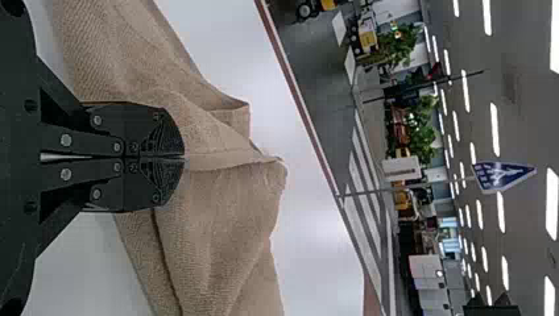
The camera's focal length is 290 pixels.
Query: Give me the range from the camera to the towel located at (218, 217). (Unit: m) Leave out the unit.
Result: 0.31
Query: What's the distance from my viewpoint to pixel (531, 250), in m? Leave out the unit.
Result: 5.39
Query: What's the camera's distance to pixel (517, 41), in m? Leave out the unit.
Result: 4.21
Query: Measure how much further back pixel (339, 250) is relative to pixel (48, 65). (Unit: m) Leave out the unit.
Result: 0.48
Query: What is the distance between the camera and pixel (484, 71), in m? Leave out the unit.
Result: 5.96
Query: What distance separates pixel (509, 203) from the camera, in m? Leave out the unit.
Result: 6.04
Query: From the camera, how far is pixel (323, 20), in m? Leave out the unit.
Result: 5.38
